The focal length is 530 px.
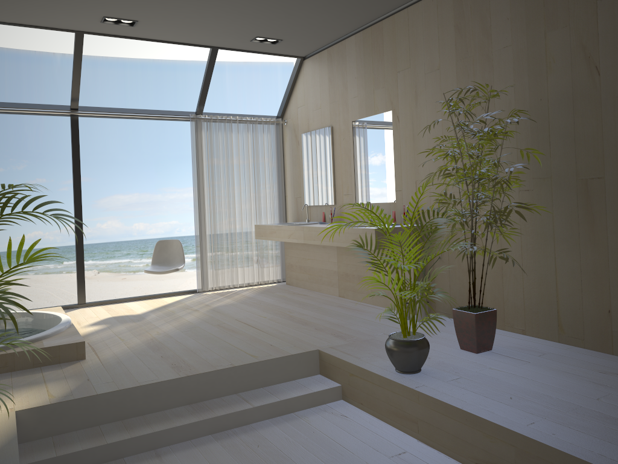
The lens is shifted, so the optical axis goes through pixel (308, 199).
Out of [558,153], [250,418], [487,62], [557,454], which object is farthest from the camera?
[487,62]

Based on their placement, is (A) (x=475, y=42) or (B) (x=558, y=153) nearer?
(B) (x=558, y=153)

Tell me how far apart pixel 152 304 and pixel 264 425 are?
9.79 ft

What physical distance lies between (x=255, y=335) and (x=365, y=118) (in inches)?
96.6

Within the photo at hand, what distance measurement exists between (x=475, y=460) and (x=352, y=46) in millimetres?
4159

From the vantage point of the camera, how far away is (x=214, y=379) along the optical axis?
3.30 metres

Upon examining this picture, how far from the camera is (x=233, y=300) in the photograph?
18.8ft

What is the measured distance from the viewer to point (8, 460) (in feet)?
7.26

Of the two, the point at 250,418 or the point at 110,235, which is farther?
the point at 110,235

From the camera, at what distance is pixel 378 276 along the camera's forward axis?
117 inches

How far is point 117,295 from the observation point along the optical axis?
15.6 m

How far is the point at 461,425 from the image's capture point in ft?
8.35

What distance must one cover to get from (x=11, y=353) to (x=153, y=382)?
1.07 meters

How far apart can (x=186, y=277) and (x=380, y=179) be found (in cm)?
1215

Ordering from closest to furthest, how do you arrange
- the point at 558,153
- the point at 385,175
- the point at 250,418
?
the point at 250,418
the point at 558,153
the point at 385,175

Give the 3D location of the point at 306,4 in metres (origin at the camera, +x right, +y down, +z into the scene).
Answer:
(-0.02, -1.72, 4.70)

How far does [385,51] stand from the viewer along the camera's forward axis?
16.6 ft

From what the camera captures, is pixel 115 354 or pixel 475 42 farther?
pixel 475 42

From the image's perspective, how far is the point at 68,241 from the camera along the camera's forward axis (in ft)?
49.4

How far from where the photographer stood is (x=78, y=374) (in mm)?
3334

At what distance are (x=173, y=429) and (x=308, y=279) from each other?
3419 mm

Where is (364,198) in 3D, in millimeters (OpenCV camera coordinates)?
(569, -15, 5447)

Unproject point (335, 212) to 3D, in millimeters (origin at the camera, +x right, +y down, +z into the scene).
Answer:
(291, 145, 5929)
